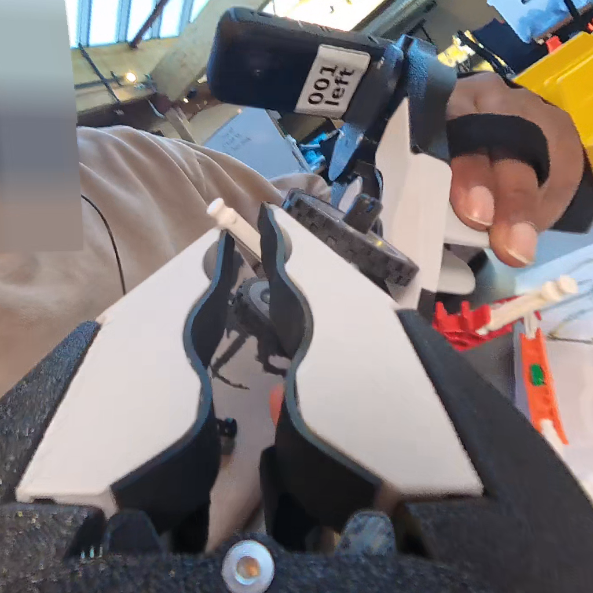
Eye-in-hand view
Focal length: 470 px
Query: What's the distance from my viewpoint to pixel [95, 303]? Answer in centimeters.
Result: 28.0
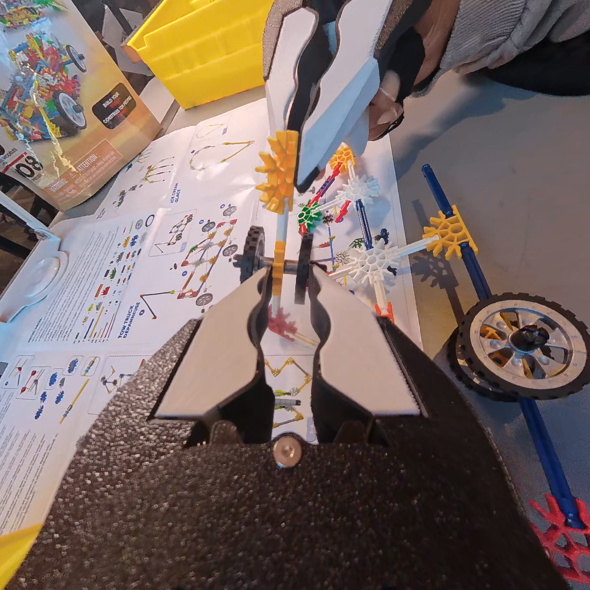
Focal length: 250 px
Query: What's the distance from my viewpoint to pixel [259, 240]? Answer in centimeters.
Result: 14.7
